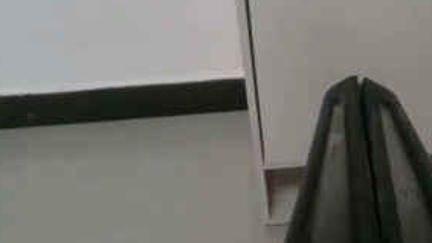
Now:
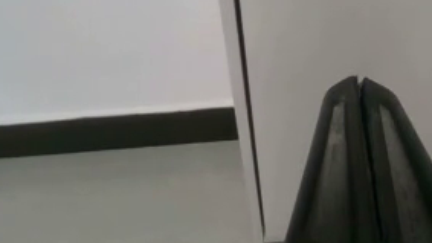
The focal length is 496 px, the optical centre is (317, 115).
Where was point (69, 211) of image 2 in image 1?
[98, 167]
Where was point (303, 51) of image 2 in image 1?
out of view
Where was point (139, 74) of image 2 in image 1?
[160, 47]
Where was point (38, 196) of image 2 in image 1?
[72, 155]
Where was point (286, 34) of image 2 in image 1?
out of view
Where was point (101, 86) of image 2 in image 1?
[127, 58]
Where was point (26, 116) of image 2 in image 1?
[63, 87]
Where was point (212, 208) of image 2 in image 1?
[222, 162]
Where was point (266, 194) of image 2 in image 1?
[268, 115]
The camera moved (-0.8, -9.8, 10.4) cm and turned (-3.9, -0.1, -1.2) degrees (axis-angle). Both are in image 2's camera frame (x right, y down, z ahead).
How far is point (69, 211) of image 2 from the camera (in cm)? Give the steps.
Match in image 1: (98, 167)
Lens distortion: small
Corrected for the turn = (98, 167) rotated by (3.9, 0.1, 1.2) degrees = (99, 128)
Shift in y = 128 - 211 = -83 px
Pixels from centre = 128 - 115 = 13 px
Depth = (focal length * move down - pixels from centre * move ahead) / shift = (496 * (-9.8) - 13 * 10.4) / (-83) = (-4860.8 - 135.2) / (-83) = -4996 / (-83) = 60.2 cm
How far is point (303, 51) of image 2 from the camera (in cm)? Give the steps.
Match in image 1: out of view, so can't triangulate
Depth: about 29.4 cm
